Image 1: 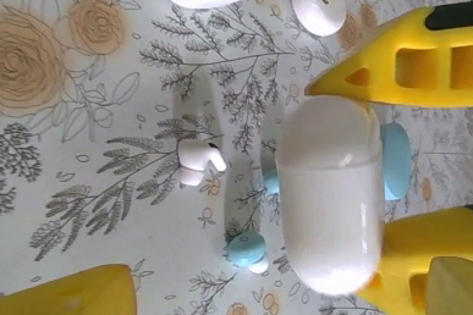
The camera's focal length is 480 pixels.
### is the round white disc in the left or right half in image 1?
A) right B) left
A

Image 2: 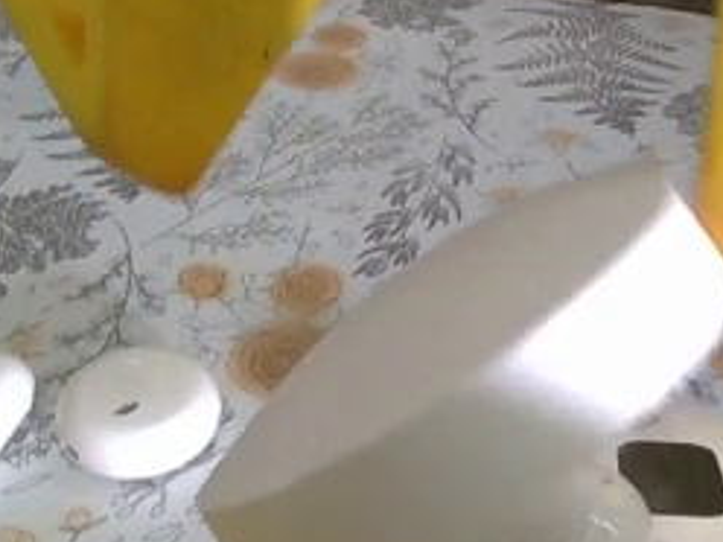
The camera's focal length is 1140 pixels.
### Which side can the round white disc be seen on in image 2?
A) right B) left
B

